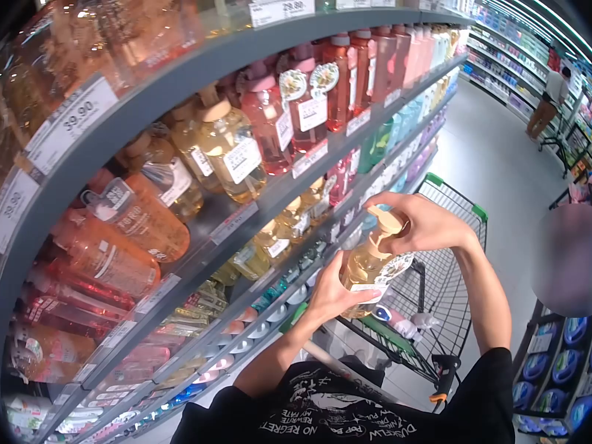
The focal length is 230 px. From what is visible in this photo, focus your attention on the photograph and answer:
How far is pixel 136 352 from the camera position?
1.382 ft

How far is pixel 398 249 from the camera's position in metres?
0.270

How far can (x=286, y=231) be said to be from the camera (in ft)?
1.981

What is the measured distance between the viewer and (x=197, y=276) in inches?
14.92

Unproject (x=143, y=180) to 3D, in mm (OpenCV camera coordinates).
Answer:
(-220, -61, 271)

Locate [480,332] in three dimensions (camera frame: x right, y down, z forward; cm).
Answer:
(28.8, 17.0, 23.2)

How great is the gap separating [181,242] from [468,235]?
1.492 ft

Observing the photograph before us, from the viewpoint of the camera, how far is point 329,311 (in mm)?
348

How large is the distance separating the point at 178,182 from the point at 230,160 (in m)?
0.109

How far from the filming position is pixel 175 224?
1.167 feet

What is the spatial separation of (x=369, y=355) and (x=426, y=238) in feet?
4.166

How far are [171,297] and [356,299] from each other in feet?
1.092

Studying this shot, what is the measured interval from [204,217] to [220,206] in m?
0.040

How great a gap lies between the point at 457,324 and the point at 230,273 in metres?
0.778

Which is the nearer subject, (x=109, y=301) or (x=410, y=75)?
(x=109, y=301)

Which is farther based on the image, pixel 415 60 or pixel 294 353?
pixel 415 60

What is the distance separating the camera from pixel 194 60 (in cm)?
16.6

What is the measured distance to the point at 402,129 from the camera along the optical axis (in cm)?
80.3

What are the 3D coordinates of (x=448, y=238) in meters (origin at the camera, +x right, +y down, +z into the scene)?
(0.186, 0.019, 0.231)

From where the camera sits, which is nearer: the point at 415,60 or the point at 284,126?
the point at 284,126

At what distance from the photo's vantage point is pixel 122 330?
0.295 meters
